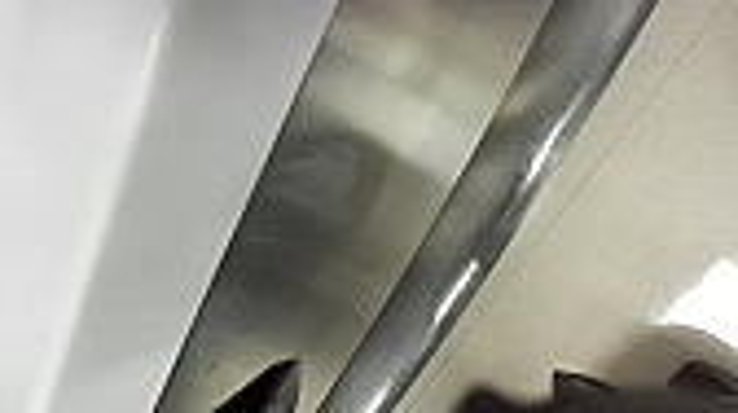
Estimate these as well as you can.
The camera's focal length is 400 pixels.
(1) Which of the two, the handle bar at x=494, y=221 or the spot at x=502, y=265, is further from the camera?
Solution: the spot at x=502, y=265
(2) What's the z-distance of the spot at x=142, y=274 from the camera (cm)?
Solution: 10 cm
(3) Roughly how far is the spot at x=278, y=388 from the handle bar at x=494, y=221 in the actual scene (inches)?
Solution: 3 in
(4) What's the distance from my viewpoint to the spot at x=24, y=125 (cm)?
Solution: 9 cm
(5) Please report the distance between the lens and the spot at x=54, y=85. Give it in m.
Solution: 0.08 m
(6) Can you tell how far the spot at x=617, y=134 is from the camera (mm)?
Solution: 746 mm
